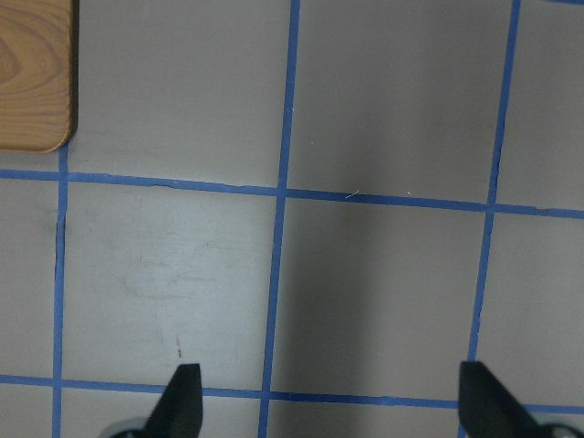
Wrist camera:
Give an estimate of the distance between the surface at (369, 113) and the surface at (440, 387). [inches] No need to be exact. 13 inches
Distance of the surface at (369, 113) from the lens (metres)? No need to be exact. 0.47 metres
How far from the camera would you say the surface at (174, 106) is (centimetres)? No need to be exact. 46 centimetres
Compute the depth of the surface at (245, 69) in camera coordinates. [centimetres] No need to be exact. 46 centimetres
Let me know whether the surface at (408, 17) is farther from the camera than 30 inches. no
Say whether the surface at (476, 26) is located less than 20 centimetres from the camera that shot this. no
